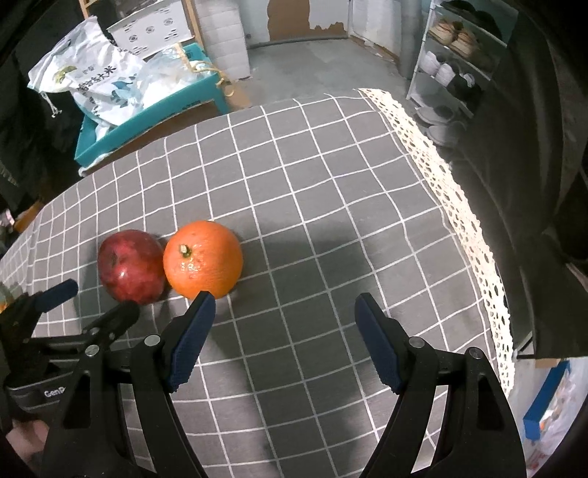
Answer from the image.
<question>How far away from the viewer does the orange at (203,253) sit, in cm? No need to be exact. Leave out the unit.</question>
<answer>15</answer>
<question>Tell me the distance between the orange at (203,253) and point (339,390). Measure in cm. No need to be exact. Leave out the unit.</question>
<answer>15</answer>
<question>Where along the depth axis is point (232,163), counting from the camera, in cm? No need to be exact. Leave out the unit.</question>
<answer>23</answer>
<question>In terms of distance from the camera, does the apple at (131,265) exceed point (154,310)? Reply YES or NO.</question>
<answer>NO</answer>
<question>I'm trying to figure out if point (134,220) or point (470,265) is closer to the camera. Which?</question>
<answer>point (470,265)</answer>
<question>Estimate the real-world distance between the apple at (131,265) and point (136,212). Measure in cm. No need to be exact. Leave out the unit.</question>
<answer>11</answer>
